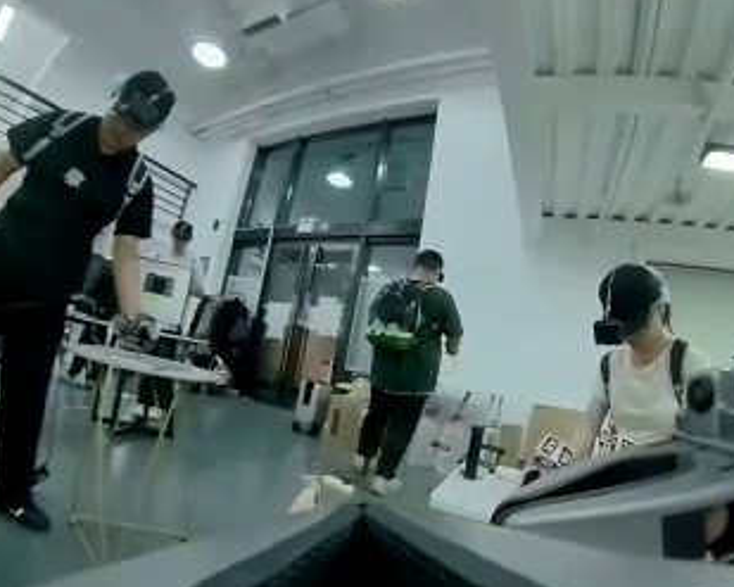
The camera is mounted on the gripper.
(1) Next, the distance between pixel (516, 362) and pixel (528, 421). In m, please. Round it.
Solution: 0.6 m.
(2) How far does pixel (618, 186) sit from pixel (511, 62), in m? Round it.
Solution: 1.7 m.
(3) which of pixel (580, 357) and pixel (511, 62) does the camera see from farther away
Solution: Pixel (580, 357).
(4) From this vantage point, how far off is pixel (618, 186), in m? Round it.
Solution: 2.6 m.
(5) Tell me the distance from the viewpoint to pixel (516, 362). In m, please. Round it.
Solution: 3.3 m.
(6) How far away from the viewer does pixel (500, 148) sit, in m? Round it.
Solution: 3.9 m.
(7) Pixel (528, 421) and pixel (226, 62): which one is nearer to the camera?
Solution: Pixel (528, 421).
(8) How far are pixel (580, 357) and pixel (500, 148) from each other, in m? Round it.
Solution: 2.4 m.
